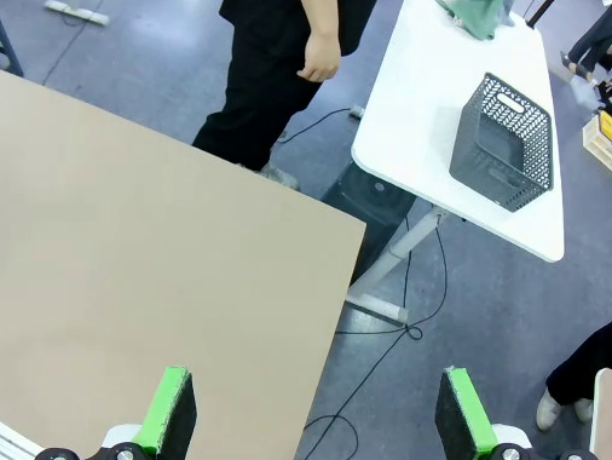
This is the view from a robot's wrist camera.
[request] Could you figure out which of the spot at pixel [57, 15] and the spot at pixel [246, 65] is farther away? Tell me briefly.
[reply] That's the spot at pixel [57, 15].
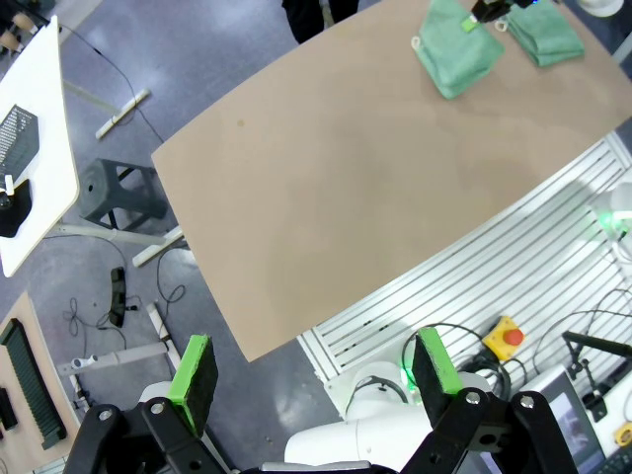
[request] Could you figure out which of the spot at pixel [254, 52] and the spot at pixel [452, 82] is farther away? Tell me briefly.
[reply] That's the spot at pixel [254, 52].
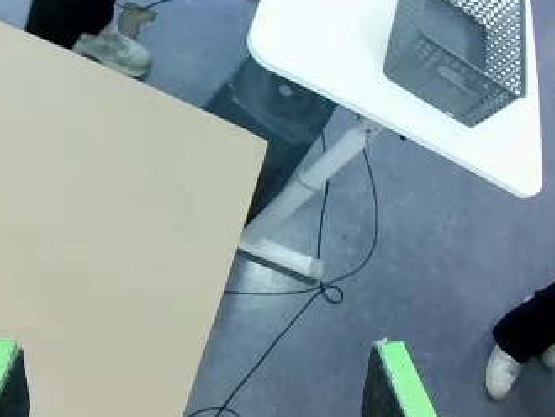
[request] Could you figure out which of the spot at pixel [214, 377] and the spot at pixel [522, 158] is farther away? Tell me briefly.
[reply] That's the spot at pixel [214, 377].
